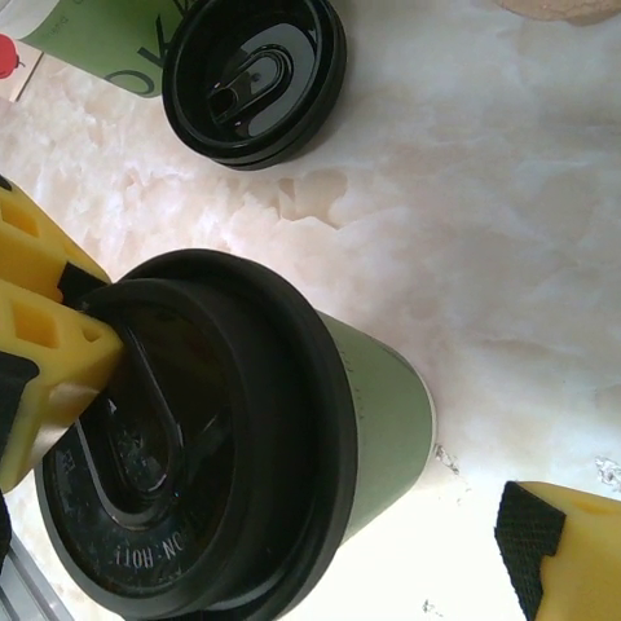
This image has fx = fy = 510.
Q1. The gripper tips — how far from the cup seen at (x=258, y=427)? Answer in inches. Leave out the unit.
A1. 0.6

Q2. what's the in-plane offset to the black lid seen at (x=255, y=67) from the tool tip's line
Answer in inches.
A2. right: 0.1 / up: 2.9

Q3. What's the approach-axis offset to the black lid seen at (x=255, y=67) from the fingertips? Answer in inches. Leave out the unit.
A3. 8.2

